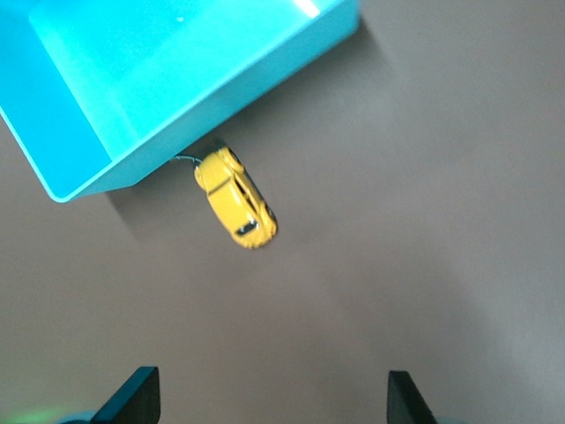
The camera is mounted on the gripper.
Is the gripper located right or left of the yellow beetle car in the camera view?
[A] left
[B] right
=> B
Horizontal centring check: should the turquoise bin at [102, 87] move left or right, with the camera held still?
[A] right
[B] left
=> A
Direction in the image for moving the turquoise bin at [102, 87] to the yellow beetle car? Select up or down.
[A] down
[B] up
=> A
